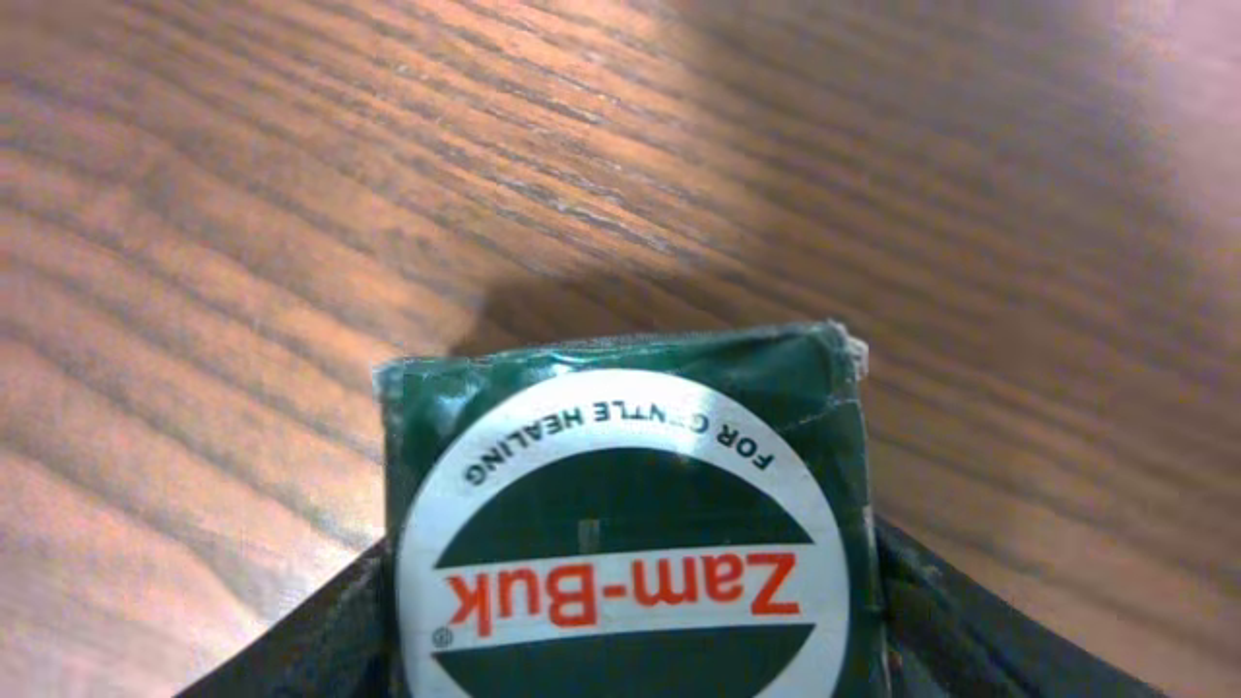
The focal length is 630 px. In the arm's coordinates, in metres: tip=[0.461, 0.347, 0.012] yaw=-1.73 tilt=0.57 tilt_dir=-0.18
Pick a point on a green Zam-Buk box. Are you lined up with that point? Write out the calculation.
Green Zam-Buk box: pixel (621, 507)
Where the gripper would land: (613, 577)
Offset right in the image ≈ 0.000 m
Offset up in the image ≈ 0.012 m
Image right, in the arm's axes = (cos(yaw), sin(yaw)) = (cos(-1.73), sin(-1.73)) = (-0.159, -0.987)
Image up, in the arm's axes = (-sin(yaw), cos(yaw)) = (0.987, -0.159)
Move = offset right × image right + offset up × image up = 0.000 × (-0.159, -0.987) + 0.012 × (0.987, -0.159) = (0.012, -0.002) m
Goal = tip + move = (0.461, 0.347) + (0.012, -0.002) = (0.473, 0.345) m
Distance to move = √(0.012² + (-0.002)²) = 0.012 m
Lined up (within 0.02 m)? 0.012 < 0.02, so yes
